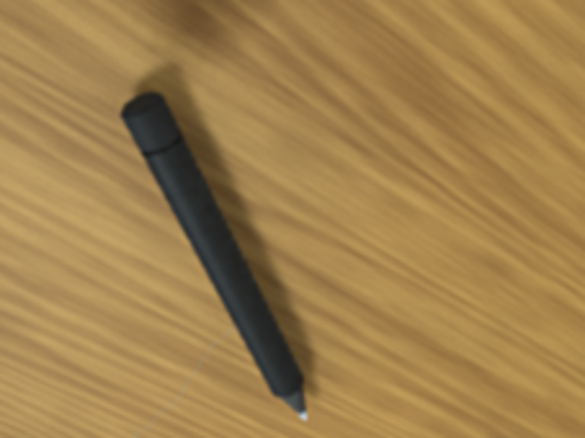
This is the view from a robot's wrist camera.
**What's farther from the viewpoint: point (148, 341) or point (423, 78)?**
point (148, 341)

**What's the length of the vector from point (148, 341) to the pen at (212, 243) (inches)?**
1.8

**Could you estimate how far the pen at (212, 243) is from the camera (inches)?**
6.4

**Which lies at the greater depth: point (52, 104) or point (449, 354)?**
point (449, 354)

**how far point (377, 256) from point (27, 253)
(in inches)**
3.3

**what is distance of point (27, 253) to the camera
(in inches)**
7.0

